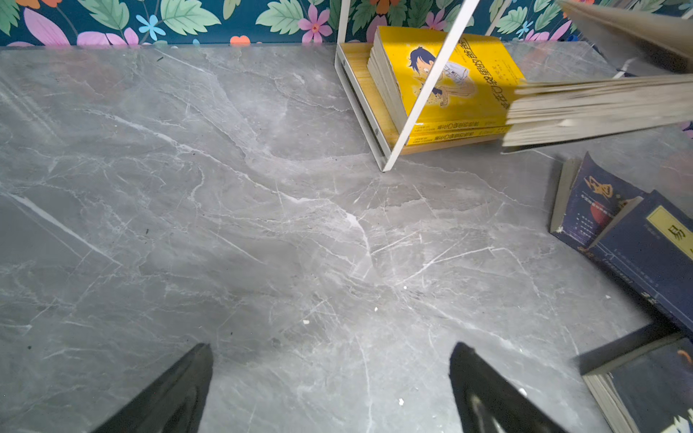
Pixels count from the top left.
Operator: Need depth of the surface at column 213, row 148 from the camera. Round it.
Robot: About 29 cm
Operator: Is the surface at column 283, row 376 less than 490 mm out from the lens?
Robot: Yes
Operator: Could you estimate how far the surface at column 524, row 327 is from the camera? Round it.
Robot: About 26 cm
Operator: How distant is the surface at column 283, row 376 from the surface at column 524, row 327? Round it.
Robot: About 25 cm
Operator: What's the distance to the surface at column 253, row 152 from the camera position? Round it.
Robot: About 30 cm
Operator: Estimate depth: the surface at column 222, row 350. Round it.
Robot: About 21 cm
